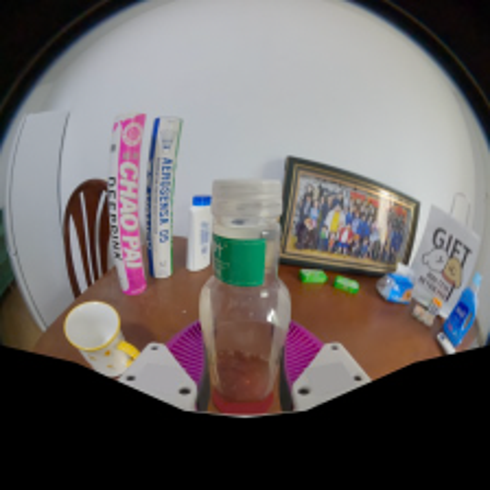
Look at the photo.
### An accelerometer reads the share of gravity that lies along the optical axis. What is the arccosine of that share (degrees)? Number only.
67

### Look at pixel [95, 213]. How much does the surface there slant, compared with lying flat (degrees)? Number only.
82

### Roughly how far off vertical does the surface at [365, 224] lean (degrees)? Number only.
10

